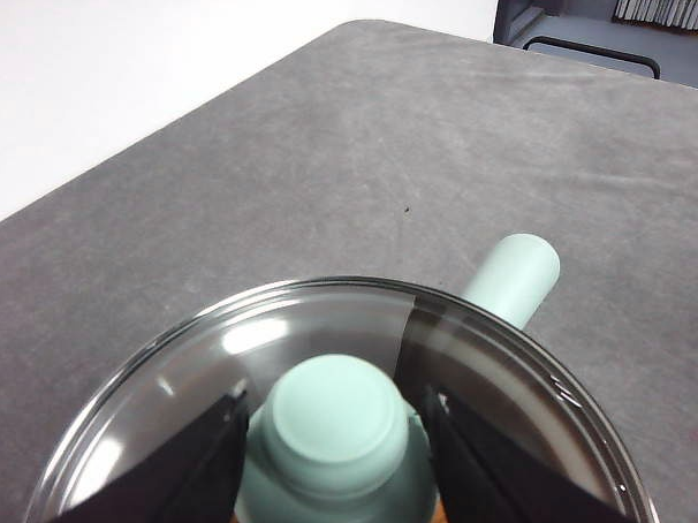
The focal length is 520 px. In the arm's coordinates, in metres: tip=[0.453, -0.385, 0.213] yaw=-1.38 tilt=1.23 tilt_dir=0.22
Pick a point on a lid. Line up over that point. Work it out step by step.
Lid: at (341, 346)
Where the gripper would land: (342, 401)
Offset right in the picture ~ -0.004 m
Offset up in the picture ~ 0.057 m
Picture right, in the arm's axes = (cos(yaw), sin(yaw)) = (cos(-1.38), sin(-1.38)) = (0.190, -0.982)
Picture up, in the arm's axes = (-sin(yaw), cos(yaw)) = (0.982, 0.190)
Move = offset right * picture right + offset up * picture up = -0.004 * (0.190, -0.982) + 0.057 * (0.982, 0.190) = (0.055, 0.015) m
Target = tip + move = (0.453, -0.385) + (0.055, 0.015) = (0.508, -0.370) m
Length of the move = sqrt(0.055**2 + 0.015**2) = 0.057 m
Lined up already (within 0.02 m)? 0.057 >= 0.02, so no
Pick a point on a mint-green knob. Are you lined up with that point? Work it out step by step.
Mint-green knob: at (335, 441)
Where the gripper would land: (342, 401)
Offset right in the picture ~ -0.001 m
Offset up in the picture ~ -0.017 m
Picture right, in the arm's axes = (cos(yaw), sin(yaw)) = (cos(-1.38), sin(-1.38)) = (0.190, -0.982)
Picture up, in the arm's axes = (-sin(yaw), cos(yaw)) = (0.982, 0.190)
Move = offset right * picture right + offset up * picture up = -0.001 * (0.190, -0.982) + (-0.017) * (0.982, 0.190) = (-0.017, -0.002) m
Target = tip + move = (0.453, -0.385) + (-0.017, -0.002) = (0.436, -0.387) m
Length of the move = sqrt((-0.017)**2 + (-0.002)**2) = 0.017 m
Lined up (within 0.02 m)? 0.017 < 0.02, so yes
